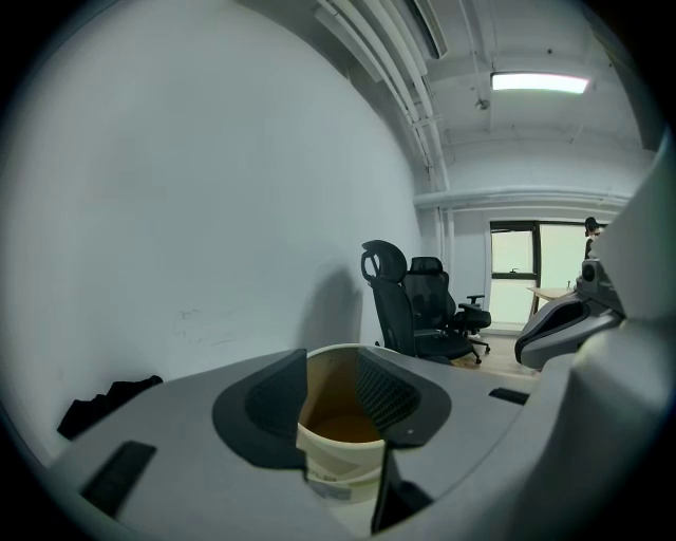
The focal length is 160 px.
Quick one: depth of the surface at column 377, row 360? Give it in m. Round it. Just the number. 0.08
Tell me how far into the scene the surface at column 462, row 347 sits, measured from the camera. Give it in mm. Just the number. 1006
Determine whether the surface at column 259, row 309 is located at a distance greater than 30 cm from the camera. Yes
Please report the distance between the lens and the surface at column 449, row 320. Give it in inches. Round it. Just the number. 61
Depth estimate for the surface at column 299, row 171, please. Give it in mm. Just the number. 574
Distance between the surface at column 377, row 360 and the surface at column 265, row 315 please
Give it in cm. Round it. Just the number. 48
